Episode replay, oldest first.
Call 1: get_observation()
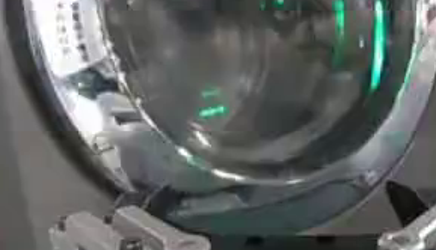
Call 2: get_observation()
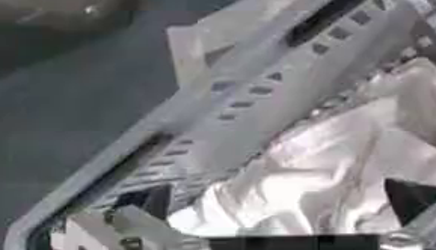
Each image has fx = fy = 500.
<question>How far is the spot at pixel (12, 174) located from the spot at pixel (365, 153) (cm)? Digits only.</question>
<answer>47.1</answer>
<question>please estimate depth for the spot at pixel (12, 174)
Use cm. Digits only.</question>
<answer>67.2</answer>
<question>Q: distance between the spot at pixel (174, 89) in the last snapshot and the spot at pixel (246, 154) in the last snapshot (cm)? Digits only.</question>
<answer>15.0</answer>
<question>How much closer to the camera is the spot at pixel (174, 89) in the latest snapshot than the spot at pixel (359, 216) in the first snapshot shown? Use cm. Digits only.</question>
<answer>9.6</answer>
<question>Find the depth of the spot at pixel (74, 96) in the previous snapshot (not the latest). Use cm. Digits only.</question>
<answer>48.7</answer>
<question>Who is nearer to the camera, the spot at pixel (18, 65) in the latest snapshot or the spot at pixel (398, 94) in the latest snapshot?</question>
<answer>spot at pixel (398, 94) in the latest snapshot</answer>
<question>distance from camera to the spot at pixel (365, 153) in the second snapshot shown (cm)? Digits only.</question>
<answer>39.9</answer>
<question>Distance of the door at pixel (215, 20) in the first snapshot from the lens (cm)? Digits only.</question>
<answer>58.5</answer>
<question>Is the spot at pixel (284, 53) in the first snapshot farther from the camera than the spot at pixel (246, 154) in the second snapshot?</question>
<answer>yes</answer>
